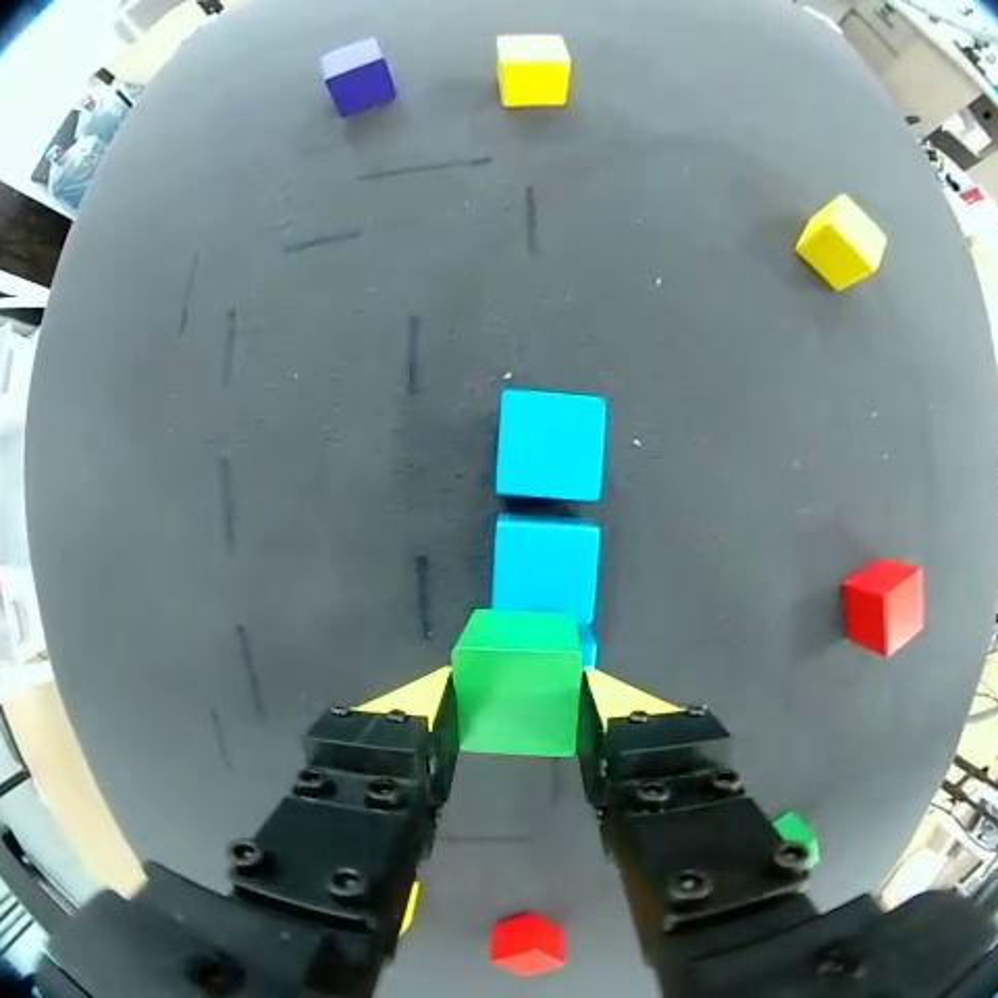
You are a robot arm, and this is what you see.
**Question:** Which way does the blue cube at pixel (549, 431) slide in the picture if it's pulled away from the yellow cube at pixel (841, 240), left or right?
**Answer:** left

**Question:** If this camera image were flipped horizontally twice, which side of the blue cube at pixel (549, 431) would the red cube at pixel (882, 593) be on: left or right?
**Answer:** right

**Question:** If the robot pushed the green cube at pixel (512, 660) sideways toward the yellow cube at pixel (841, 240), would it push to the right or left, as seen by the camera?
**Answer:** right

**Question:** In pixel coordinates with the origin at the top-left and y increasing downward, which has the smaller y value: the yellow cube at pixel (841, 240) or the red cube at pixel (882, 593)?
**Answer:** the yellow cube

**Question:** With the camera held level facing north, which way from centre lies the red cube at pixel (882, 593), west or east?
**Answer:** east

